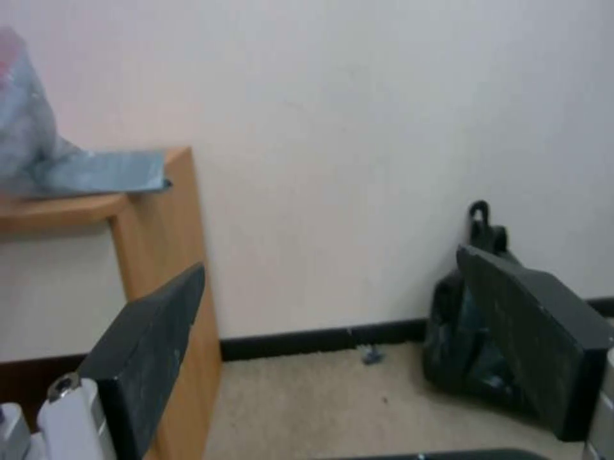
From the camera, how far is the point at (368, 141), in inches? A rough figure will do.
approximately 28 inches
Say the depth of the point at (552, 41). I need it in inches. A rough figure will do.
approximately 26 inches
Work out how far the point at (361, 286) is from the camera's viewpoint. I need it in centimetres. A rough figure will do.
approximately 81 centimetres
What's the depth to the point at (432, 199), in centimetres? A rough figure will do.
approximately 75 centimetres
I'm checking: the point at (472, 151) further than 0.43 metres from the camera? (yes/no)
yes
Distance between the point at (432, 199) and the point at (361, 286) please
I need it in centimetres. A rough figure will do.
approximately 24 centimetres
